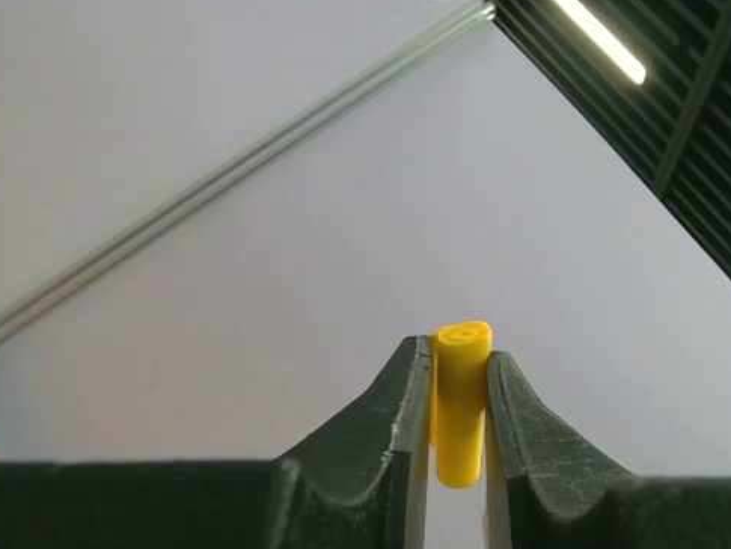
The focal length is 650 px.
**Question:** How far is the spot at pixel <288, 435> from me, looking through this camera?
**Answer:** It's 89.7 cm away.

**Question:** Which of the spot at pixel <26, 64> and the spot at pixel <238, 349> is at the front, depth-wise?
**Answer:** The spot at pixel <26, 64> is nearer the lens.

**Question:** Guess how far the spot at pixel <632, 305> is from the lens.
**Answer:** Around 83.3 cm.

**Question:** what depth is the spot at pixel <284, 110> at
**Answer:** About 99.4 cm.

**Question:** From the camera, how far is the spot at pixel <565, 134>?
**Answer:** About 93.3 cm.

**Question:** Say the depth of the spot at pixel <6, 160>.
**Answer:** 80.8 cm or so.

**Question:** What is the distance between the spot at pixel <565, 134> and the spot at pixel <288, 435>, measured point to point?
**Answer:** 58.1 cm

